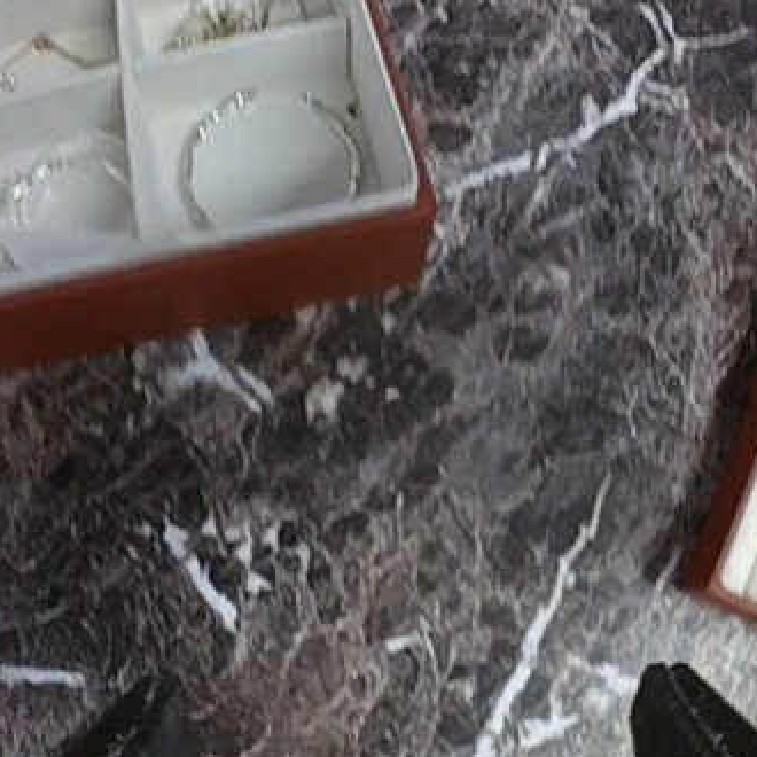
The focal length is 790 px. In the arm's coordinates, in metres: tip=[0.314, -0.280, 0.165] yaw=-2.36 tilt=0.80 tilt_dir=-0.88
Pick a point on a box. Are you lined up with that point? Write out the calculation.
Box: at (63, 12)
Going straight down, the gripper lands at: (375, 648)
Offset right in the picture ~ -0.127 m
Offset up in the picture ~ 0.231 m
Picture right, in the arm's axes = (cos(yaw), sin(yaw)) = (cos(-2.36), sin(-2.36)) = (-0.710, -0.704)
Picture up, in the arm's axes = (-sin(yaw), cos(yaw)) = (0.704, -0.710)
Move = offset right * picture right + offset up * picture up = -0.127 * (-0.710, -0.704) + 0.231 * (0.704, -0.710) = (0.253, -0.075) m
Goal = tip + move = (0.314, -0.280) + (0.253, -0.075) = (0.567, -0.355) m
Length of the move = sqrt(0.253**2 + (-0.075)**2) = 0.264 m
Lined up (within 0.02 m)? 0.264 >= 0.02, so no
